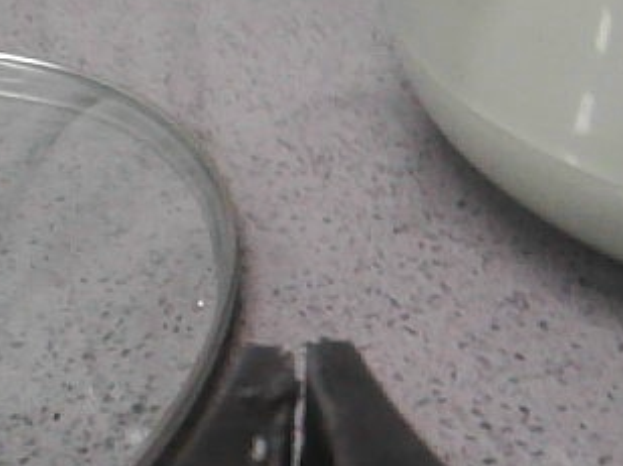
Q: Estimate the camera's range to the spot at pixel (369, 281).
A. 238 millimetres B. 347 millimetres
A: A.
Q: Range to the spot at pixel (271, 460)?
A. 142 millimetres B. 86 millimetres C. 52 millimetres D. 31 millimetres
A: B.
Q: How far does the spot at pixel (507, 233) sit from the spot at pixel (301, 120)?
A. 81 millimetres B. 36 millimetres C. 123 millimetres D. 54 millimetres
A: A.
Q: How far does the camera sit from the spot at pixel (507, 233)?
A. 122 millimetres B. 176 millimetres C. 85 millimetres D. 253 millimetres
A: D.
